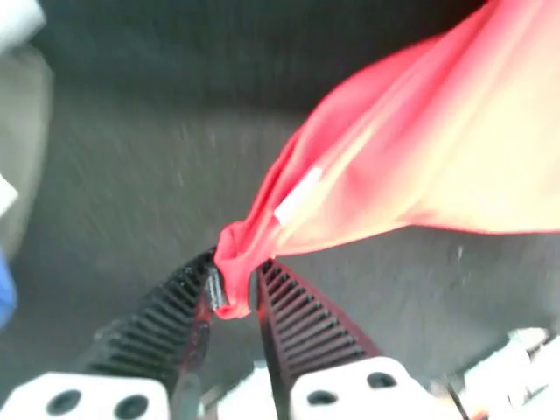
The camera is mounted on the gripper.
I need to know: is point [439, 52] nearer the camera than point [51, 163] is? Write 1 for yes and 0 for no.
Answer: 1
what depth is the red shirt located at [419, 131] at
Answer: 15.9 cm.
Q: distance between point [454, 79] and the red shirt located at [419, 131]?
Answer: 2.3 cm.
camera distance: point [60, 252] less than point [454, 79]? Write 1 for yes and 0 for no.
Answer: 0
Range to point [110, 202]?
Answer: 18.9 cm.
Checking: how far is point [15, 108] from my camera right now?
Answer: 16.8 cm.
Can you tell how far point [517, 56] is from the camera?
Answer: 15.3 cm.
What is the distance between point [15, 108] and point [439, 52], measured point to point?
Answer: 17.5 cm.
